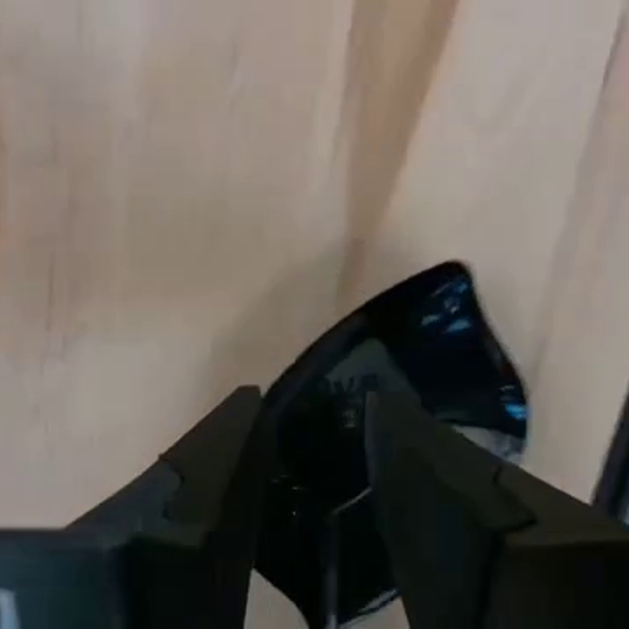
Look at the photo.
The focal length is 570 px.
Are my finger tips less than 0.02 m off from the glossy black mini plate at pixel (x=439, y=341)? no
